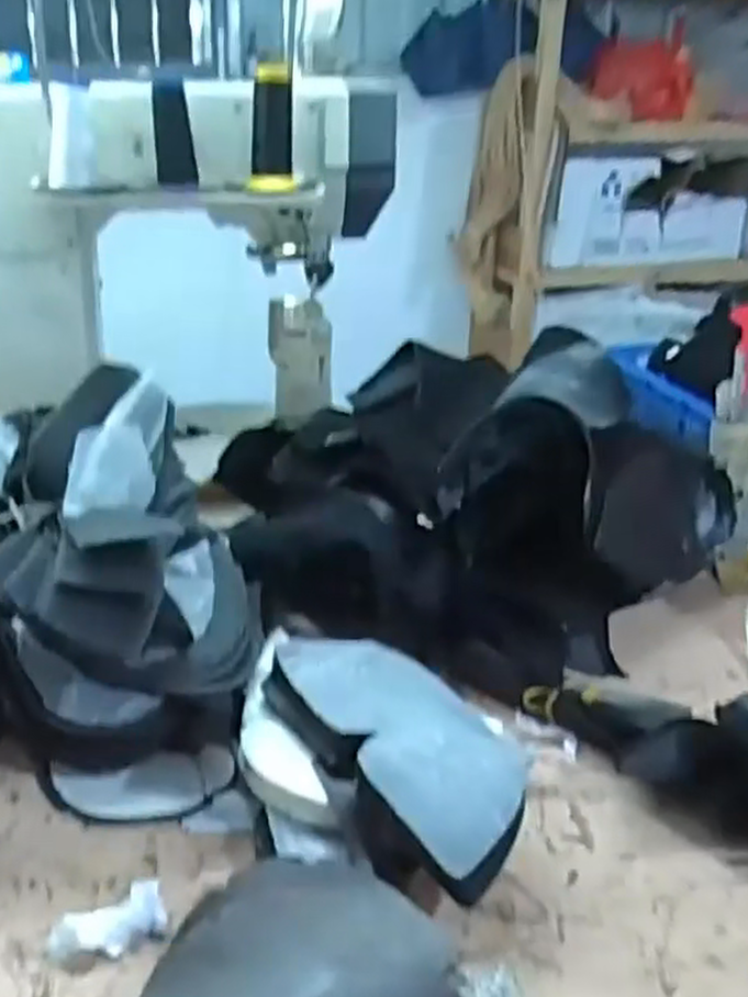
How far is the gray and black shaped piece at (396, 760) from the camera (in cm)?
57.7
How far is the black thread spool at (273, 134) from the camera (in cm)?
88.5
